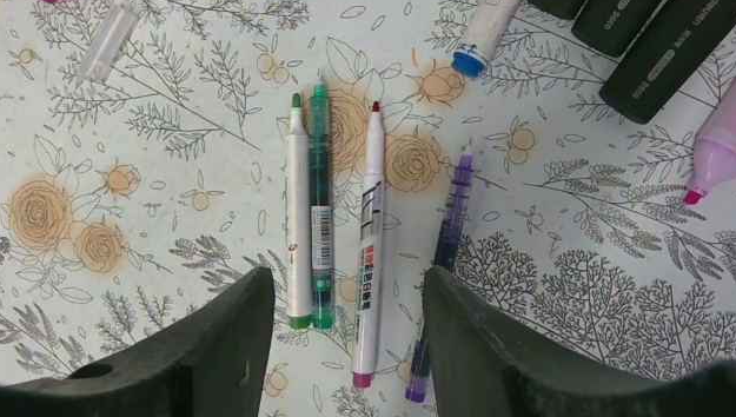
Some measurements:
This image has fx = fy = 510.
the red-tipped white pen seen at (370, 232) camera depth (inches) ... 9.3
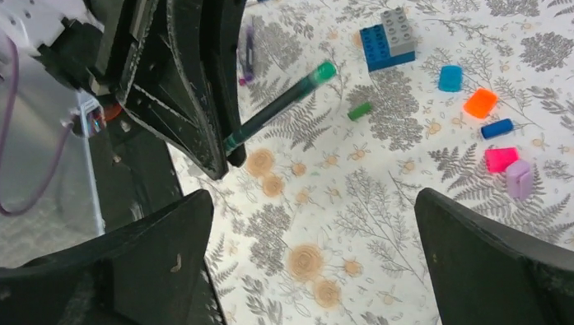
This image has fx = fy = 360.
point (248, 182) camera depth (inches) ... 18.6
